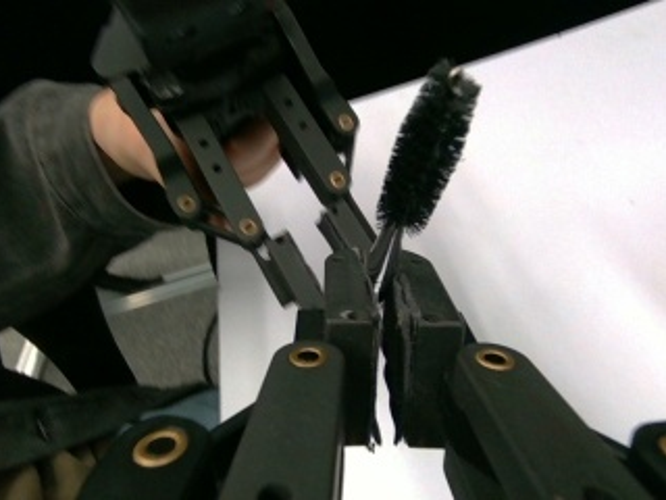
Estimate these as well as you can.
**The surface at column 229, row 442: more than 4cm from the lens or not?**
Yes.

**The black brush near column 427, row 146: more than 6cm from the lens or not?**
Yes.

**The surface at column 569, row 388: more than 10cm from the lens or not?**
Yes.

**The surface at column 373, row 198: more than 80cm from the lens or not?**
No.

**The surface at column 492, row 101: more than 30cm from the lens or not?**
Yes.

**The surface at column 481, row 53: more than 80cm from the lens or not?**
No.

